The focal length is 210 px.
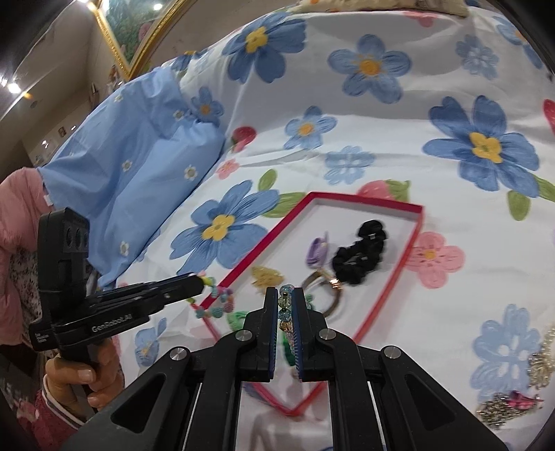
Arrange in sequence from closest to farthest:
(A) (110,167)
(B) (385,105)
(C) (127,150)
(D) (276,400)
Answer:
(D) (276,400) < (B) (385,105) < (A) (110,167) < (C) (127,150)

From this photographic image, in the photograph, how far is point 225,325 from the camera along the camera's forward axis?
278 millimetres

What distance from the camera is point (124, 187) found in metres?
0.587

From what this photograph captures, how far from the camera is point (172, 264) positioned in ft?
1.427

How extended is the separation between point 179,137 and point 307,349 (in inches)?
31.05

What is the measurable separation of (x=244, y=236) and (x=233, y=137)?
436 mm

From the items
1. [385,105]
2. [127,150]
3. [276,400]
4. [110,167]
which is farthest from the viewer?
[127,150]

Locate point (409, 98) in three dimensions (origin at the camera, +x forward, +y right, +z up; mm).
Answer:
(320, 271, 297)

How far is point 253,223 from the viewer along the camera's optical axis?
1.350ft

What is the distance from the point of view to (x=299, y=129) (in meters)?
0.498

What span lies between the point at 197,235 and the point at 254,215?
15.4cm

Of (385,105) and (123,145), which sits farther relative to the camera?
(123,145)

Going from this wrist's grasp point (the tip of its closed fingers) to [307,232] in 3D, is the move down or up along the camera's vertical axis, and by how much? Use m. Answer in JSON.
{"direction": "up", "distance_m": 0.045}

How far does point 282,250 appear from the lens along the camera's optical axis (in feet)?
1.123

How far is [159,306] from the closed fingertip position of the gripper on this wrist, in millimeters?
100

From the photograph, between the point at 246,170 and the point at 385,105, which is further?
the point at 246,170

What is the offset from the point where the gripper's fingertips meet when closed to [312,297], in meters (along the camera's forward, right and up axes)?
(0.130, 0.036, -0.037)

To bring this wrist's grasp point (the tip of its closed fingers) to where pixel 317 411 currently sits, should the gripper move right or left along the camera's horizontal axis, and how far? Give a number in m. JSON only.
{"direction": "right", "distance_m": 0.032}

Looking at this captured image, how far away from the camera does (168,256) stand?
1.534 feet

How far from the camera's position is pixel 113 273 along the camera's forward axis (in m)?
0.497

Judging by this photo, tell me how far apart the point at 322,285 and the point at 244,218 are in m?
0.238

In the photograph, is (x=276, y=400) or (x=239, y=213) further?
(x=239, y=213)

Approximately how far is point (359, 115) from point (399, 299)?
0.412 metres

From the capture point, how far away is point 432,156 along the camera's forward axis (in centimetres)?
30.2

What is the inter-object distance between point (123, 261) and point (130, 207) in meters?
0.164

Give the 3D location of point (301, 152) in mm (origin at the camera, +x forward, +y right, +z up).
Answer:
(474, 45, 201)

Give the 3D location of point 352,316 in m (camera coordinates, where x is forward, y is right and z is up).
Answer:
(0.215, 0.078, -0.086)
